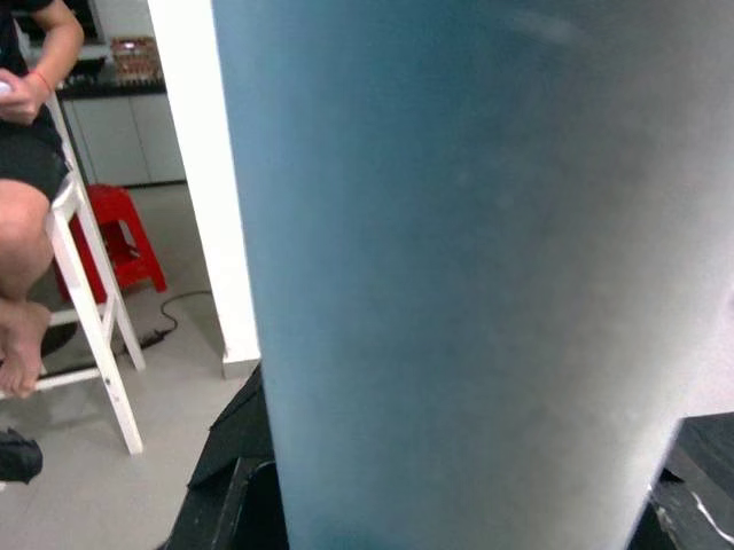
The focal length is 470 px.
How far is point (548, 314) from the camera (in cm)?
4.8
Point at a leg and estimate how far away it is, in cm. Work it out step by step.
Pixel: (16, 237)
Edge pixels: (26, 185), (26, 395)
Span in the image = 395 - 185 = 210 px
True span: about 38.9 cm
Depth = focal length * true span / span in the image = 470 * 38.9 / 210 = 87.1 cm
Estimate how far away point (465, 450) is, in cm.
5.4
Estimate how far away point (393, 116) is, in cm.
4.4
